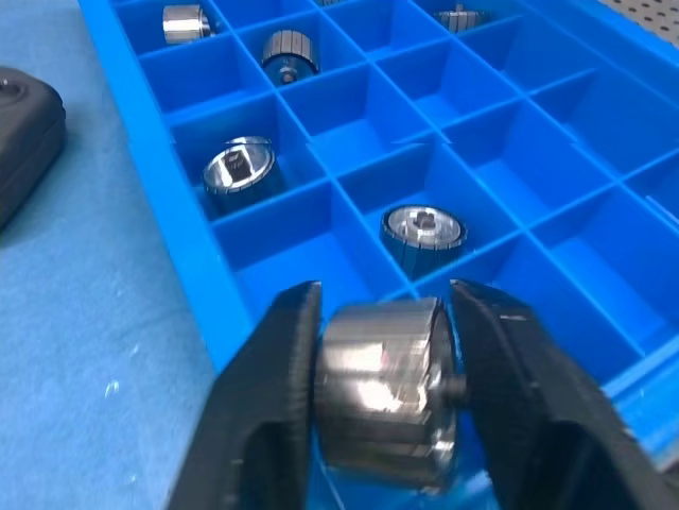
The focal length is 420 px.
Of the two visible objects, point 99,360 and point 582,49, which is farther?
point 582,49

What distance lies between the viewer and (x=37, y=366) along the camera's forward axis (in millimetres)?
166

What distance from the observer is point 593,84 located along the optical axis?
21.2 centimetres

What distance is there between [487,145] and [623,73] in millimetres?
71

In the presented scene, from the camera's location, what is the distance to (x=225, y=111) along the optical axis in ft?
0.639

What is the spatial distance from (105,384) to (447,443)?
0.143 metres

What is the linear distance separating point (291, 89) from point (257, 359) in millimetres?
168

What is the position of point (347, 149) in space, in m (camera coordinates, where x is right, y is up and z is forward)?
(0.004, 0.057, 0.221)

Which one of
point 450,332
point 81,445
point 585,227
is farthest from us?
point 585,227

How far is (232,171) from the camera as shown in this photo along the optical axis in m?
0.189

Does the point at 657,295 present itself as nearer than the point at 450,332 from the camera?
No

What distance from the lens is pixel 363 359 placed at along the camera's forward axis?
77mm

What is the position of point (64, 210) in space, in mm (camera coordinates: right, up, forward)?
(-138, 23, 207)

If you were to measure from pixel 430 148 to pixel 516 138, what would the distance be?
0.051 meters

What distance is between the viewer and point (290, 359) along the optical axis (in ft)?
0.214

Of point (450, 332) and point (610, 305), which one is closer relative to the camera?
point (450, 332)

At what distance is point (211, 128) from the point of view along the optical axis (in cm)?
19.7

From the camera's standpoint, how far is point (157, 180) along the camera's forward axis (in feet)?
0.495

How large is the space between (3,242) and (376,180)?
7.07 inches

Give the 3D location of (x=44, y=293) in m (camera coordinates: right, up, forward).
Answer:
(-0.131, -0.016, 0.184)

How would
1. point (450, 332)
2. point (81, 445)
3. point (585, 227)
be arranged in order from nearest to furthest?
point (450, 332) < point (81, 445) < point (585, 227)

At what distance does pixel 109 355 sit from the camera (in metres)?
0.169

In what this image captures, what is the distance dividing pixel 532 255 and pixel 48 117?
0.237 meters
